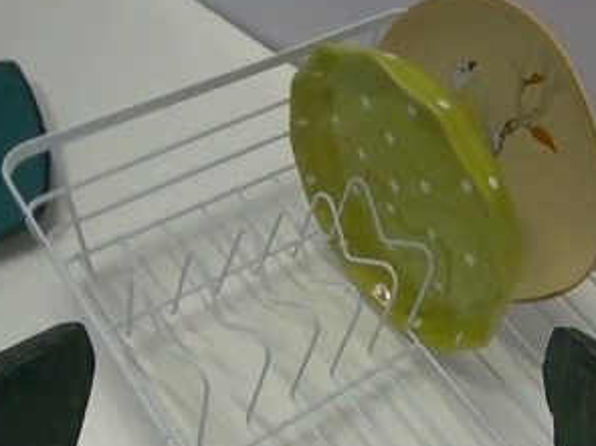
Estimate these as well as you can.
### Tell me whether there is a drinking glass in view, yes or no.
No

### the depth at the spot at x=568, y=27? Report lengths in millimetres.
about 478 millimeters

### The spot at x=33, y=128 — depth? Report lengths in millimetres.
about 598 millimeters

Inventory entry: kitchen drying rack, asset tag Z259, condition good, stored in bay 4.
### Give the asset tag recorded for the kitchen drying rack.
Z259

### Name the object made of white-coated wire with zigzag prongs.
A dish rack

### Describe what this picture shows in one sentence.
A white wire dish rack on a pale surface holds two plates, one green with white dots and one tan with a bird and branch design, with dark gripper tips at the edges of the view.

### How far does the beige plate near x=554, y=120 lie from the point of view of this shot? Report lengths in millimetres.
about 439 millimeters

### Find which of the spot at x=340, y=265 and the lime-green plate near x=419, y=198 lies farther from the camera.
the spot at x=340, y=265

